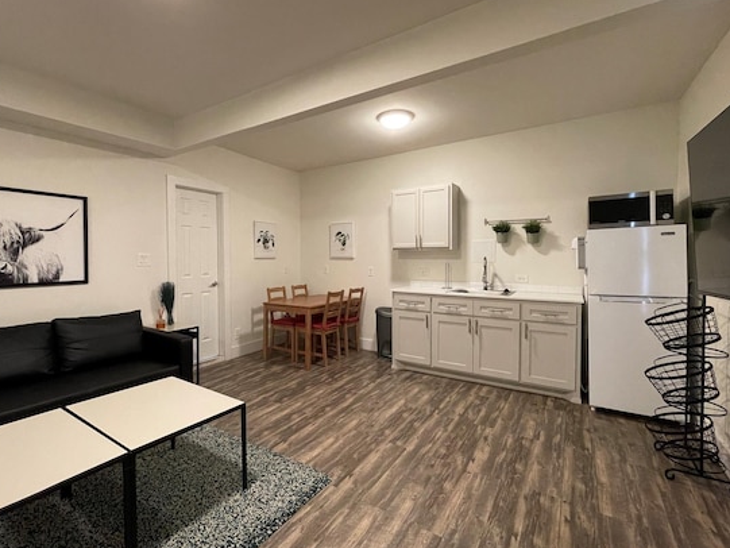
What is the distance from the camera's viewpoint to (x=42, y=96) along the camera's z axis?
7.88 feet

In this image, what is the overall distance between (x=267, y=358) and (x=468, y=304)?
8.37ft

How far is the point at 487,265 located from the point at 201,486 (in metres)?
3.41

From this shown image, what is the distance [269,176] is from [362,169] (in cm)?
133

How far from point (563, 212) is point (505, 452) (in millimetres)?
2484

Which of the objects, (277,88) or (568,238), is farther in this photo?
(568,238)

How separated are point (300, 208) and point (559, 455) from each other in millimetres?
4433

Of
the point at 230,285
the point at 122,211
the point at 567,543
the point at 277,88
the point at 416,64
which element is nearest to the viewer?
the point at 567,543

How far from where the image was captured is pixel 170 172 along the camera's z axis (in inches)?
143

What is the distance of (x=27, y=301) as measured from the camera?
266 cm

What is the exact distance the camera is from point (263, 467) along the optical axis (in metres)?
2.16

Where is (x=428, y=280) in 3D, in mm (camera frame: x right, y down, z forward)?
(789, 68, 4498)

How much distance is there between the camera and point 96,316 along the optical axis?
9.74 ft

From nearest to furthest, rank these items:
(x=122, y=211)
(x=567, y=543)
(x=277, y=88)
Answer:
(x=567, y=543)
(x=277, y=88)
(x=122, y=211)

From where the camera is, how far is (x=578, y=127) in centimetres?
358

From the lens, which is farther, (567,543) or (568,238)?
(568,238)

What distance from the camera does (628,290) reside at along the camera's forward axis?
287cm

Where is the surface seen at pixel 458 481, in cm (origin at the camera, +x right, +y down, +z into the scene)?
(54, 122, 213)

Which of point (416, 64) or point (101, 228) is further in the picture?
point (101, 228)

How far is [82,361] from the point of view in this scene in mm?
2608

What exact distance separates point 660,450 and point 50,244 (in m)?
4.82

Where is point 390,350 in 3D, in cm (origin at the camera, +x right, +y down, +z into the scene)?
(31, 97, 454)

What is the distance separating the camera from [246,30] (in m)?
2.01
